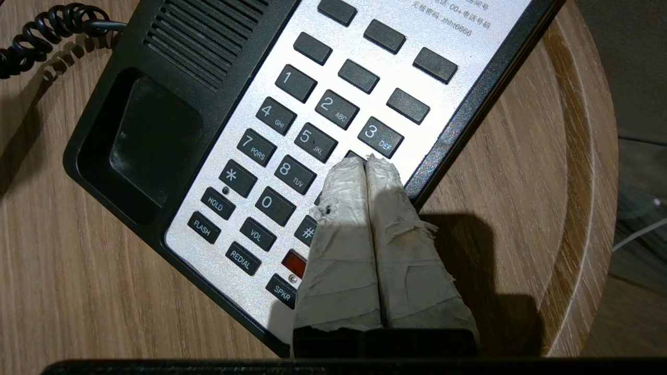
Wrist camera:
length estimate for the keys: 0.014 m
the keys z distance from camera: 0.127 m
